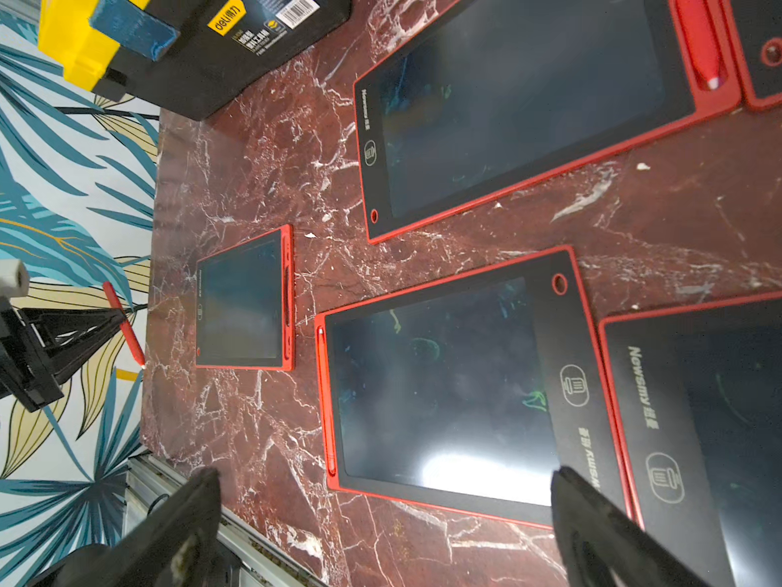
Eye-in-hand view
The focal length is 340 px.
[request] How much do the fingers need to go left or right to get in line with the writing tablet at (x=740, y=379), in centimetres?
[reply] Close to 15.4 cm right.
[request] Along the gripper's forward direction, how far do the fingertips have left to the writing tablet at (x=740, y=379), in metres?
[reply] That'd be 0.052 m.
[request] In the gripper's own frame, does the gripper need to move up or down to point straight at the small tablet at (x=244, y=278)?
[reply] Move down.
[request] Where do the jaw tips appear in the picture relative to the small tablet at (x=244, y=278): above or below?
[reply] In the picture, the jaw tips are below the small tablet at (x=244, y=278).
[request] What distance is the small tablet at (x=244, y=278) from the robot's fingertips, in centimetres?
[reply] It's 36.0 cm.
